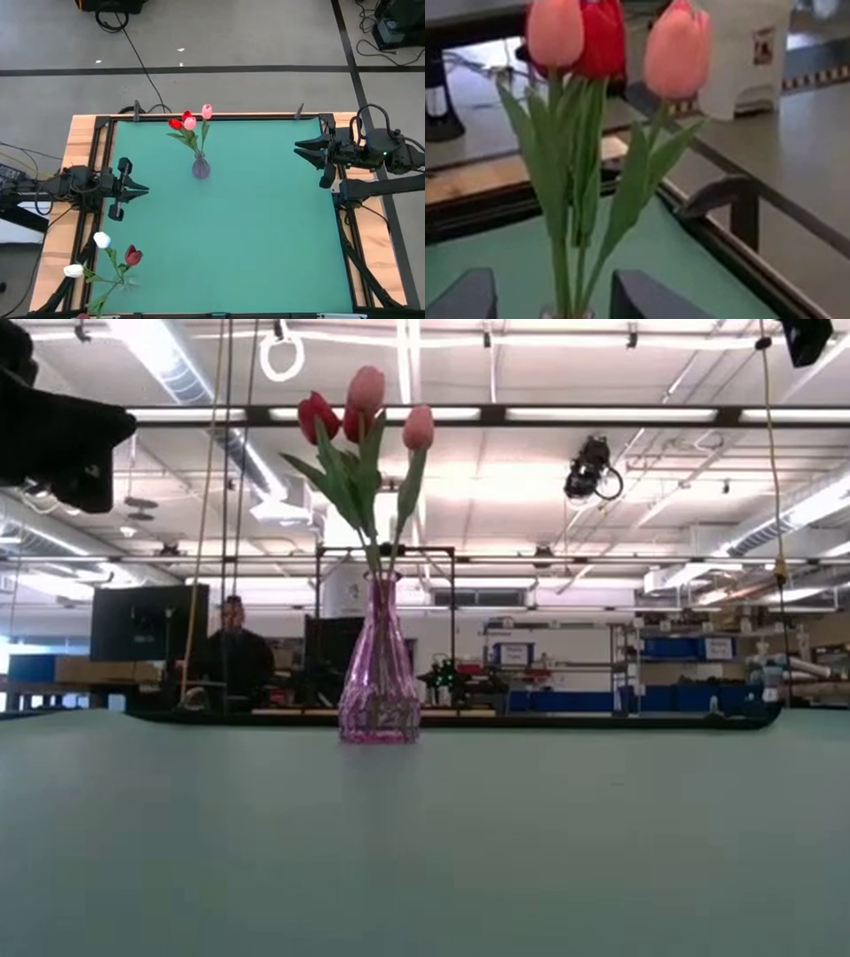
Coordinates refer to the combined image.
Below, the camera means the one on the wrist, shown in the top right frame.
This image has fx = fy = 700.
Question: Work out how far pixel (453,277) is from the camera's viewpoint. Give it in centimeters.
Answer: ~71.0 cm.

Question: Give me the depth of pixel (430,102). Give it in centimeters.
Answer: ~324.2 cm.

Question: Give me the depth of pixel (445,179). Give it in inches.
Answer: ~35.4 in.

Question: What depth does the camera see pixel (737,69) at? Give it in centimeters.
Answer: ~310.1 cm.

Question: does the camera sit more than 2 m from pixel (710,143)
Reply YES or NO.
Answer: YES.

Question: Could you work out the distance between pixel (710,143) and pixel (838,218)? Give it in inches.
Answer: ~26.9 in.

